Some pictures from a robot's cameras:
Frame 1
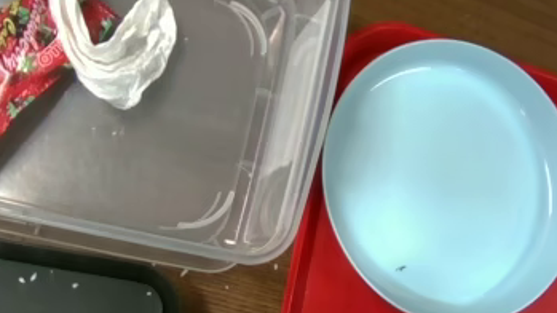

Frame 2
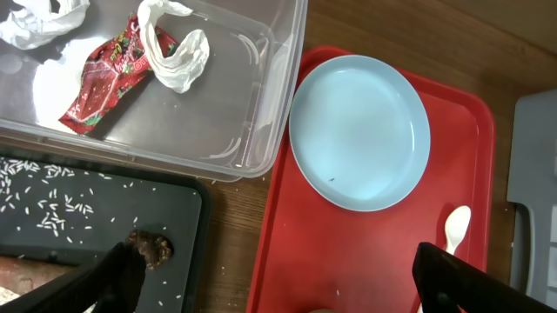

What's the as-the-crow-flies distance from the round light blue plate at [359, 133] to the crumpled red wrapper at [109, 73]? Roughly 27.8 cm.
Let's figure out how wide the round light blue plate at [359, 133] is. It's about 18.5 cm across.
